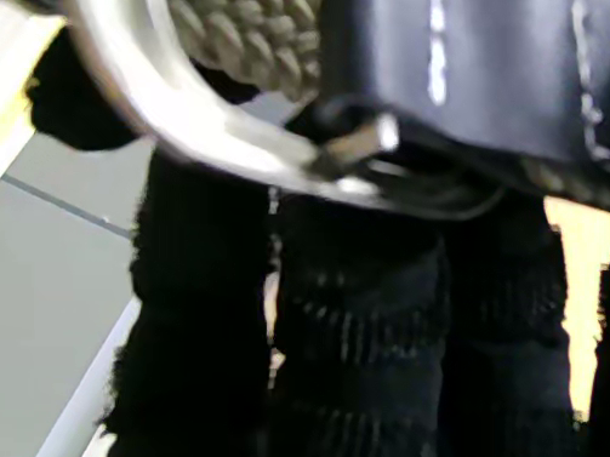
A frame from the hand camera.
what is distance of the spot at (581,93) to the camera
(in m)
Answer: 0.068 m.
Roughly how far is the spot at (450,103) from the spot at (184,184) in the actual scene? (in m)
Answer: 0.065 m.
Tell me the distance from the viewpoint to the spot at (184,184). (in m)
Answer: 0.115 m.
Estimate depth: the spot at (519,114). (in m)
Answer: 0.064 m.
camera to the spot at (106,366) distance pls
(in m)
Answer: 0.376 m.
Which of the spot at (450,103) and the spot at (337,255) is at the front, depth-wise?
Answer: The spot at (450,103).
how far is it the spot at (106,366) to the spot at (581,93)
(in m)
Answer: 0.343 m.
